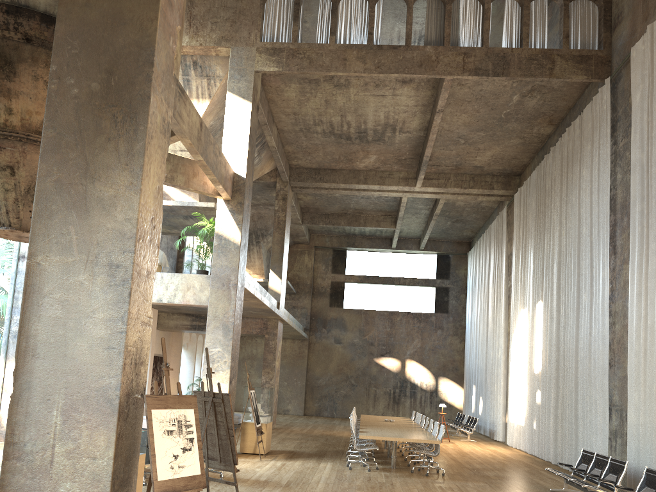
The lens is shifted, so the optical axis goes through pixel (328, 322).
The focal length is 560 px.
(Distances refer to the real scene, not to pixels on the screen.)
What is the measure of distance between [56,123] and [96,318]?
2.05m

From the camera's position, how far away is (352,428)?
11.7m

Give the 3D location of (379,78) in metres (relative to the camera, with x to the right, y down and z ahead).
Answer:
(1.29, -6.07, 14.03)

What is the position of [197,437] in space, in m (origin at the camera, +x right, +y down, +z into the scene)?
(-1.34, 1.18, 5.79)

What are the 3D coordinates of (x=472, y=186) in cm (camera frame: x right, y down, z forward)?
(508, -476, 1981)

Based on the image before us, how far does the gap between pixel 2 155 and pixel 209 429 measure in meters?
4.81

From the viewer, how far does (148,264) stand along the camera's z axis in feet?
19.3

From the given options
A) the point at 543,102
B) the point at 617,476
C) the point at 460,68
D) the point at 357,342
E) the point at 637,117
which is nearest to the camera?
the point at 617,476

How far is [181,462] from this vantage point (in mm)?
5506

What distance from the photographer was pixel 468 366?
2619 cm

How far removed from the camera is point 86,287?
550 centimetres

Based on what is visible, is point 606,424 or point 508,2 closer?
point 606,424

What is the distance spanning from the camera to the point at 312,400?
28757 millimetres

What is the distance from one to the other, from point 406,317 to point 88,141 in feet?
79.3

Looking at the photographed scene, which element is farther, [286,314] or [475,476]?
[286,314]

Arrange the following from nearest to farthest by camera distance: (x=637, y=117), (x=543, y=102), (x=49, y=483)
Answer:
(x=49, y=483) → (x=637, y=117) → (x=543, y=102)

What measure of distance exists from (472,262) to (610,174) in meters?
15.0

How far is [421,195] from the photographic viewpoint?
20.8m

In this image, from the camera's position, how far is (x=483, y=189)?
1977 centimetres

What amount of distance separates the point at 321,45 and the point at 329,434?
39.0 ft

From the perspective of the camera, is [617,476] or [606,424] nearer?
[617,476]

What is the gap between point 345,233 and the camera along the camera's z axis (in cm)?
2876

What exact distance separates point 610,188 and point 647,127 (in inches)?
81.9
